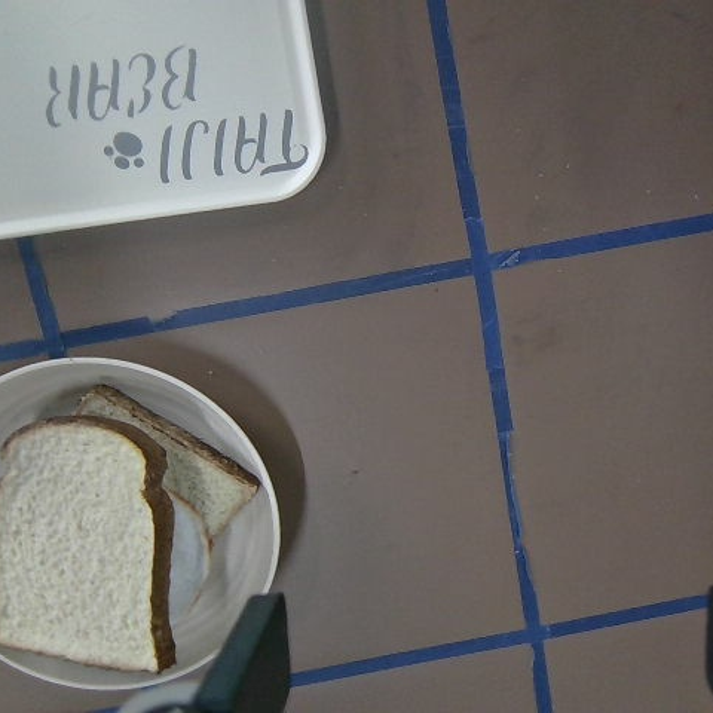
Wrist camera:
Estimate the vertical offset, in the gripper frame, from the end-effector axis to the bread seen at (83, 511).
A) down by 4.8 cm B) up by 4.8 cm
A) down by 4.8 cm
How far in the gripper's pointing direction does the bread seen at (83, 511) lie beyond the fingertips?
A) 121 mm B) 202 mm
B) 202 mm
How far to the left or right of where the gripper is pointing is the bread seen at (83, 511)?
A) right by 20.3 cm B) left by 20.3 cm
B) left by 20.3 cm
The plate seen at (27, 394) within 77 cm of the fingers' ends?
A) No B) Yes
B) Yes
